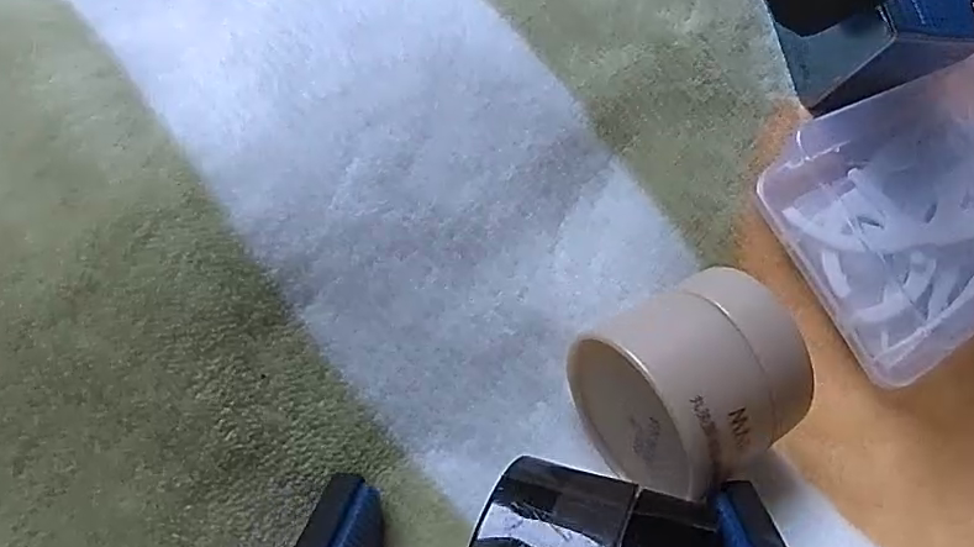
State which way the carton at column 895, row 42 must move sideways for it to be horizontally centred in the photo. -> Left
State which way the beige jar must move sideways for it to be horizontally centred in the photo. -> Left
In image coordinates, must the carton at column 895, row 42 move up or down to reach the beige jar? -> Down
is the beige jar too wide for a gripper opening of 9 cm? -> Nope
